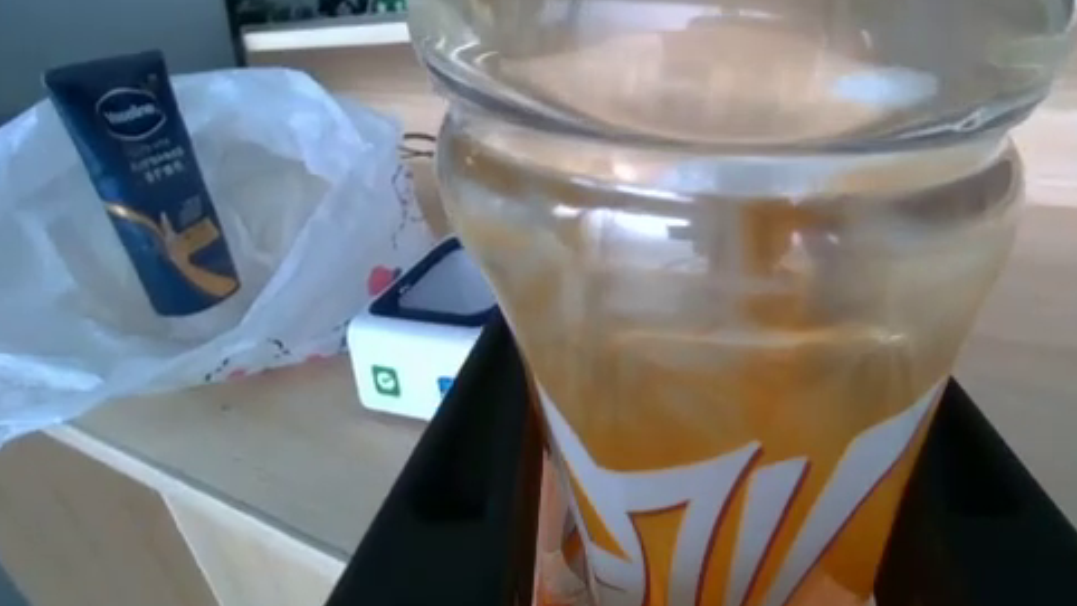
### Is the dark blue tube too wide for a 30 millimeters grip?
Yes

### To get the dark blue tube to the horizontal middle of the wrist-camera image, which way does it need to be moved sideways?
Right

### The dark blue tube: which way does the white plastic shopping bag near column 300, row 168 have to move to get there, right or left?
Left

